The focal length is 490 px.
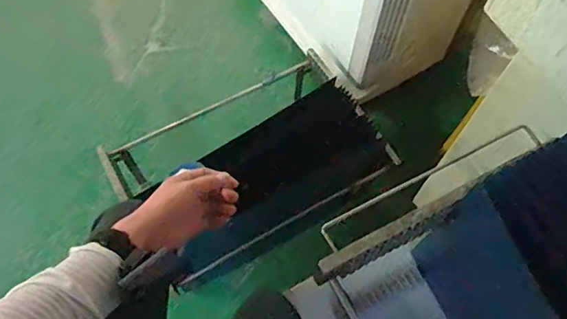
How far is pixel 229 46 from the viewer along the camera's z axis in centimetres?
183.7

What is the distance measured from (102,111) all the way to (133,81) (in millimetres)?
139

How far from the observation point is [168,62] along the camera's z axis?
1677 mm

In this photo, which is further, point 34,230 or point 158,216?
point 34,230

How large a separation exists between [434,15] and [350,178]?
522 millimetres

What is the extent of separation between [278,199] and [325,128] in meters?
0.223

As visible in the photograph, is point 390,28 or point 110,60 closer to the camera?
point 390,28

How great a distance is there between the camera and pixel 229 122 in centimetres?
144.4

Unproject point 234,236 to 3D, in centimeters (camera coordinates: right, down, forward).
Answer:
(-12.7, 19.9, 127.2)

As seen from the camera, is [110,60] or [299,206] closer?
[299,206]

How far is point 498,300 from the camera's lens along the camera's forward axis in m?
0.823

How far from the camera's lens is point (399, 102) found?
152.5 centimetres

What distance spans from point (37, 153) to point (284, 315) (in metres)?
1.175

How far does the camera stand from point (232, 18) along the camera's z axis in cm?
189.0

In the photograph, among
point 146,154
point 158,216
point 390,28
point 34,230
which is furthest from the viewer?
point 34,230

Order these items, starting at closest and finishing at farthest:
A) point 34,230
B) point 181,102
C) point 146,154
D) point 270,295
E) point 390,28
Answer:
point 270,295, point 390,28, point 146,154, point 34,230, point 181,102

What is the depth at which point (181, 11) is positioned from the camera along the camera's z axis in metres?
1.797

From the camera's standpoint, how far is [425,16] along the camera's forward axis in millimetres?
1408

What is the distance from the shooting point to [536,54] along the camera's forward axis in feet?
2.314

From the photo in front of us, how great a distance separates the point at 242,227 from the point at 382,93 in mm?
619

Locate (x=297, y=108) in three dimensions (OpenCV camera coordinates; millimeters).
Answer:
(35, -132, 1276)

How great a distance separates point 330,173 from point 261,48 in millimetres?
628

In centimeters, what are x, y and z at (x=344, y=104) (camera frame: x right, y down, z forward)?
(16.2, -14.5, 130.9)
